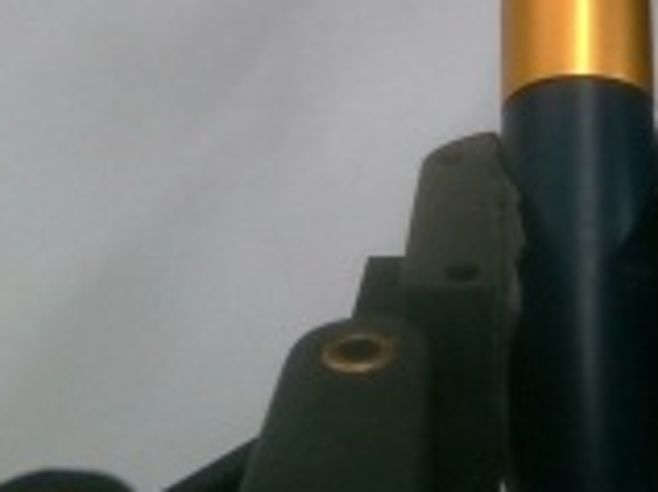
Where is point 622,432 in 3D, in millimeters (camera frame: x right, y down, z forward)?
(24, 16, 73)

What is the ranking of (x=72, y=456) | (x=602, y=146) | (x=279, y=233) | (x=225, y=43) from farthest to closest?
(x=225, y=43), (x=279, y=233), (x=72, y=456), (x=602, y=146)

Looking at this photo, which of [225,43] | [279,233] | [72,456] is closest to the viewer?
[72,456]

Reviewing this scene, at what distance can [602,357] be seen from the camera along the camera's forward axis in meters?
0.07

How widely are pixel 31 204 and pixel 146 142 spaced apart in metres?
0.02

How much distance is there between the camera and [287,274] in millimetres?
167

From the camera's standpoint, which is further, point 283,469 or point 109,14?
point 109,14

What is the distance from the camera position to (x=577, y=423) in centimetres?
7.4

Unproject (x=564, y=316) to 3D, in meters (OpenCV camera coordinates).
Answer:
(0.020, 0.006, 0.076)

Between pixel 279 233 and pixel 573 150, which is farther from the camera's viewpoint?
pixel 279 233

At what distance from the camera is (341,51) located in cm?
19.6

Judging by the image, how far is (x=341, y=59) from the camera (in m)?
0.20

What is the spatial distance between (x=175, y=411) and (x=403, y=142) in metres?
0.07

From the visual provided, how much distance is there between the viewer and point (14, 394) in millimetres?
152

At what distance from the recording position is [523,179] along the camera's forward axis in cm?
8.2

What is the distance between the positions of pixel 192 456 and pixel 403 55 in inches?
3.80

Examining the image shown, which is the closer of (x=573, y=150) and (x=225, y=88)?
(x=573, y=150)

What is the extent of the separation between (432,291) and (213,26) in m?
0.14

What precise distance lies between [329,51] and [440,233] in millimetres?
128

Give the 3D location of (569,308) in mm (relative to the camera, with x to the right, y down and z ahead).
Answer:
(21, 5, 76)

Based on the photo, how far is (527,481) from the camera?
0.08 meters

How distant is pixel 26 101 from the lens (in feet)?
0.59

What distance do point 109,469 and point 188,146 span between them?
0.06m
